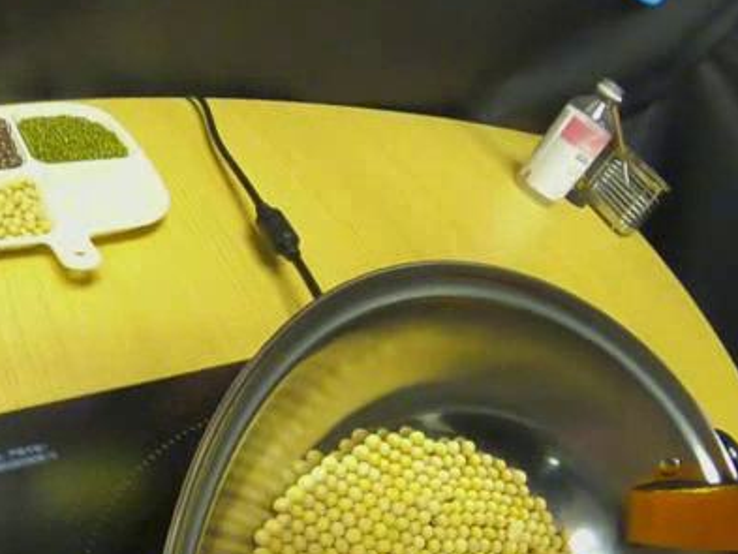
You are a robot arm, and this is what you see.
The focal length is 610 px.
Operator: Could you estimate how far the spot at 489,511 is from the camera?
Options: 9 inches | 21 inches | 99 inches | 45 inches
Robot: 9 inches
Operator: What's the camera's distance to the black induction cooktop at 25,489?
Options: 6 inches | 4 inches
Robot: 6 inches
Operator: I want to know how far the spot at 453,323 is from the camera.
Options: 9 inches | 6 inches | 2 inches | 4 inches
Robot: 9 inches
Operator: The spot at 260,385 is how far from the camera?
Options: 12 inches | 6 inches
Robot: 6 inches
Operator: How far away from the viewer does the steel pot at 532,404 sit?
Options: 10 inches | 6 inches
Robot: 10 inches
Operator: The spot at 76,201 or the spot at 254,258: which one is farther away from the camera?
Options: the spot at 76,201 | the spot at 254,258
Robot: the spot at 254,258
